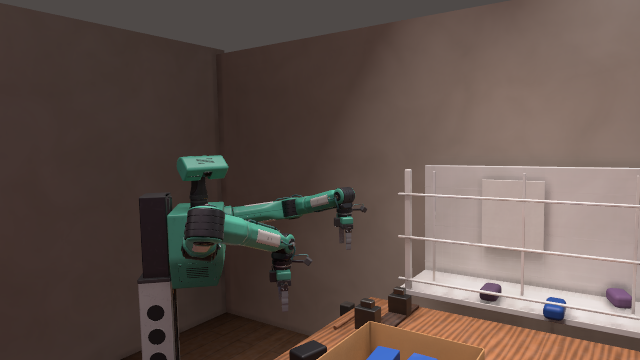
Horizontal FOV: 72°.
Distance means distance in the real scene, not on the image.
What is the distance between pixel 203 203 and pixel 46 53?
1681 millimetres

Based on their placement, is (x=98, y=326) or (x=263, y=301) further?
(x=263, y=301)

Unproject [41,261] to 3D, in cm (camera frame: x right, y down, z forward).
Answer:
(-167.8, 49.1, 266.3)

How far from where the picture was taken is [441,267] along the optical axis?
8.348ft

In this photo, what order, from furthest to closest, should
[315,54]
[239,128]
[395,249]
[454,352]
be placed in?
1. [239,128]
2. [315,54]
3. [395,249]
4. [454,352]

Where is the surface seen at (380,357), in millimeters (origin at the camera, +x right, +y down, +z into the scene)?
(187, 547, 1363)

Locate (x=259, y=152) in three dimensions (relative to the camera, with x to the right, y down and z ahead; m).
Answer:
(-0.487, -0.221, 3.558)

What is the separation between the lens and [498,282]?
92.27 inches

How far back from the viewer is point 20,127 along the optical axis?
2.547 meters

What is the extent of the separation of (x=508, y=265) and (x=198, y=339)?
7.672 feet

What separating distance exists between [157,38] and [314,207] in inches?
82.29

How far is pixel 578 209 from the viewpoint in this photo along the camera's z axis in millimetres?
2132

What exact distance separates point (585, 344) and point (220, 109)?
305.4cm

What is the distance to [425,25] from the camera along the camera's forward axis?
8.879 feet

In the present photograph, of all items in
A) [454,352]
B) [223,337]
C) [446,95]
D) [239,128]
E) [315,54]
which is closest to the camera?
[454,352]

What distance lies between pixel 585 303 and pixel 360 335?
1.193 meters

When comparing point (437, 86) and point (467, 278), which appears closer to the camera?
point (467, 278)

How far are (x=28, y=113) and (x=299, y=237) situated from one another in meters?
1.936

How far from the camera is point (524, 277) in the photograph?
7.532 ft

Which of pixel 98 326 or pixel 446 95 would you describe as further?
pixel 98 326

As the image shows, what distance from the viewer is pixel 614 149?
2217 mm

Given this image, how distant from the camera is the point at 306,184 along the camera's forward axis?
10.890ft

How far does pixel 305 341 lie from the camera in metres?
1.733
